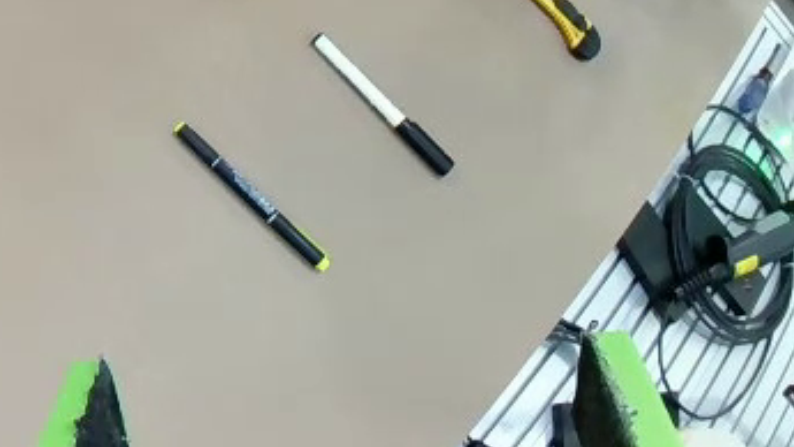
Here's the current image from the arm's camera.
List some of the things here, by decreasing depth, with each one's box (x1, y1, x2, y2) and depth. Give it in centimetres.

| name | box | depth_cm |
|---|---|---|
| white marker | [313, 35, 453, 175] | 59.5 |
| black highlighter pen | [173, 122, 329, 272] | 54.2 |

